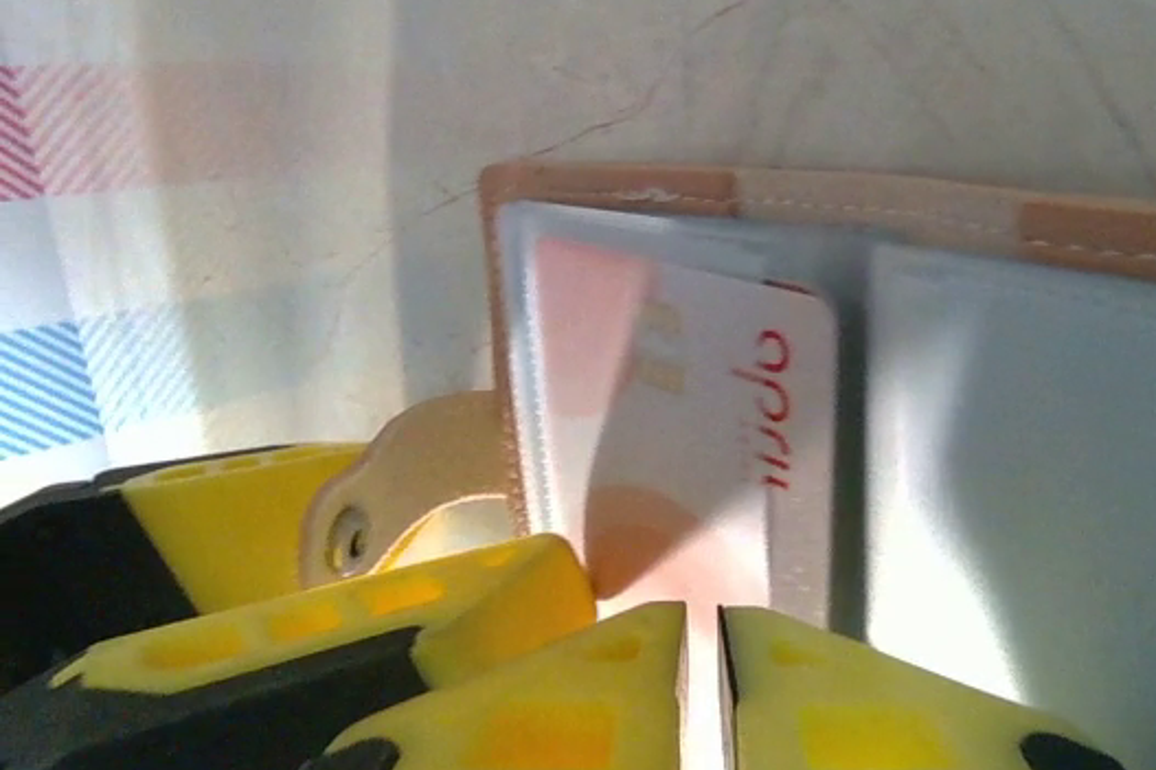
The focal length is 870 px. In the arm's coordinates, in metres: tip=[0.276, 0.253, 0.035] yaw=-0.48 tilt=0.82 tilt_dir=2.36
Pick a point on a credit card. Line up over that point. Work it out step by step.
Credit card: pixel (692, 431)
Going straight down, the gripper lands at: (795, 595)
Gap right in the picture ≈ -0.015 m
Gap up in the picture ≈ 0.017 m
Picture right, in the arm's axes = (cos(yaw), sin(yaw)) = (cos(-0.48), sin(-0.48)) = (0.887, -0.462)
Picture up, in the arm's axes = (-sin(yaw), cos(yaw)) = (0.462, 0.887)
Move = gap right * picture right + gap up * picture up = -0.015 * (0.887, -0.462) + 0.017 * (0.462, 0.887) = (-0.005, 0.022) m
Target = tip + move = (0.276, 0.253) + (-0.005, 0.022) = (0.271, 0.275) m
Distance to move = sqrt((-0.005)^2 + 0.022^2) = 0.023 m
Lined up before moving (within 0.02 m)? 0.023 >= 0.02, so no
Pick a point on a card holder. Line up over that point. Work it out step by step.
Card holder: pixel (1141, 244)
Going straight down, the gripper lands at: (795, 595)
Gap right in the picture ≈ 0.032 m
Gap up in the picture ≈ 0.044 m
Picture right, in the arm's axes = (cos(yaw), sin(yaw)) = (cos(-0.48), sin(-0.48)) = (0.887, -0.462)
Picture up, in the arm's axes = (-sin(yaw), cos(yaw)) = (0.462, 0.887)
Move = gap right * picture right + gap up * picture up = 0.032 * (0.887, -0.462) + 0.044 * (0.462, 0.887) = (0.049, 0.024) m
Target = tip + move = (0.276, 0.253) + (0.049, 0.024) = (0.325, 0.277) m
Distance to move = sqrt(0.049^2 + 0.024^2) = 0.055 m
Lined up before moving (within 0.02 m)? 0.055 >= 0.02, so no
